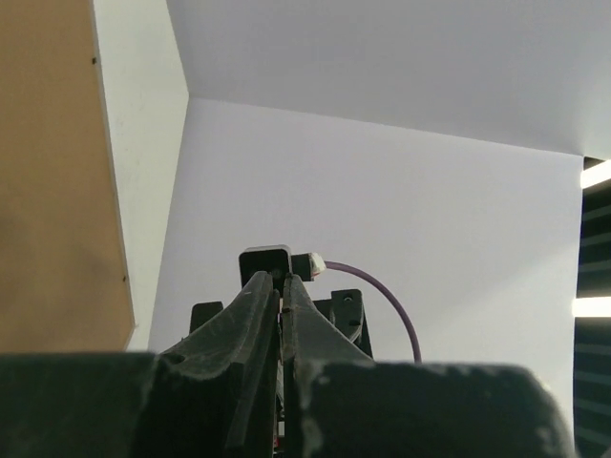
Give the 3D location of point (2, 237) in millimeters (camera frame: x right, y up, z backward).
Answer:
(-180, -5, -238)

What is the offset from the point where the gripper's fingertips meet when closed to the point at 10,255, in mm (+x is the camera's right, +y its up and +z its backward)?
(-173, 3, -98)

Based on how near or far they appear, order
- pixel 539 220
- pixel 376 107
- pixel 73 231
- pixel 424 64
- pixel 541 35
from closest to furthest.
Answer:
pixel 73 231
pixel 541 35
pixel 424 64
pixel 376 107
pixel 539 220

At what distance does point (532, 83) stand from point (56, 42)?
0.744 m

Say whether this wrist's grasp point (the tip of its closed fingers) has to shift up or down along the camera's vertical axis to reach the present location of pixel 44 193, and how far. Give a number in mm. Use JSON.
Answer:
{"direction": "up", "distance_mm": 44}

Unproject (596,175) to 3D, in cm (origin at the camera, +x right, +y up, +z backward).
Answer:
(155.6, 28.9, -223.9)

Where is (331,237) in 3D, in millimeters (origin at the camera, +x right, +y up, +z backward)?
(53, -17, -855)

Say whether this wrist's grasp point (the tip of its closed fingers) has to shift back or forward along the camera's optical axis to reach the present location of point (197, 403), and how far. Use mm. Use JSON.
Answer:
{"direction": "back", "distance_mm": 104}

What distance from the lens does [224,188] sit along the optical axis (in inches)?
33.52

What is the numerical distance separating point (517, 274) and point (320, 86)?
579 mm

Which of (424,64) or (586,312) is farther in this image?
(586,312)

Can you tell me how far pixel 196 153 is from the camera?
86.1 centimetres

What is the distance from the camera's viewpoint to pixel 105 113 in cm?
36.4

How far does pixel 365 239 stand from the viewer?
86.3 centimetres

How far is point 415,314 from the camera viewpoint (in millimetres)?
842

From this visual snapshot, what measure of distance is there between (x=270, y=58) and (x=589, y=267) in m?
2.220

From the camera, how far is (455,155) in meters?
0.937

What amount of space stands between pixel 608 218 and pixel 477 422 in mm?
2658

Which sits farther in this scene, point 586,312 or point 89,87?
point 586,312

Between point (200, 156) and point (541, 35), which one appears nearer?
point (541, 35)

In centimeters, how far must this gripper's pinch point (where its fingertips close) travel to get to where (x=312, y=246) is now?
69.6

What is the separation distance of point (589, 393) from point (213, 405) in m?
2.649

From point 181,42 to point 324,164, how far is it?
36.4cm

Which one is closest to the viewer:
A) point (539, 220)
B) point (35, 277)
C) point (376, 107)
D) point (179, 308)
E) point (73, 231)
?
point (35, 277)

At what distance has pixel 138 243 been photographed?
1.949 feet

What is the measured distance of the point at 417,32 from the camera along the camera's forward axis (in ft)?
2.109

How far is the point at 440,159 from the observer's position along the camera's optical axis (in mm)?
929
